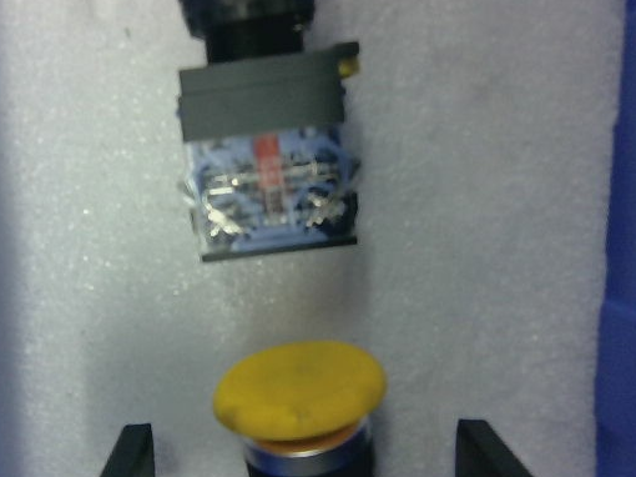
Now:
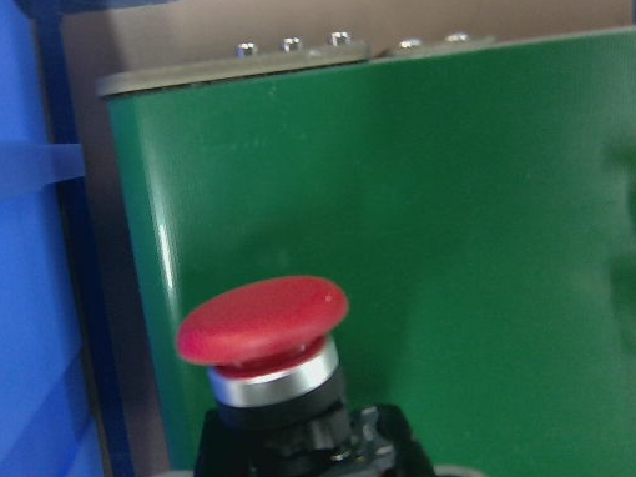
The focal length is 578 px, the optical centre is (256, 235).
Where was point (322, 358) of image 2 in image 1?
moved
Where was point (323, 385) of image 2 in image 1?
moved
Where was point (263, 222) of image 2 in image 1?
out of view
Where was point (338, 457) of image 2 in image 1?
moved
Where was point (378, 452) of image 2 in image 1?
on the gripper
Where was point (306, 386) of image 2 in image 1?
moved
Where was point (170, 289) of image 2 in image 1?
out of view
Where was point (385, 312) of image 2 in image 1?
out of view
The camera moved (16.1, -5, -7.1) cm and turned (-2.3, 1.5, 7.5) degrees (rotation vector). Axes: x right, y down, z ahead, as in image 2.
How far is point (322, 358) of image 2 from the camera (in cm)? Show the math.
Match in image 1: it moved, so can't triangulate
Estimated depth ≈ 13.7 cm
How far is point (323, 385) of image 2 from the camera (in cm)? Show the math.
Match in image 1: it moved, so can't triangulate
Estimated depth ≈ 13.6 cm
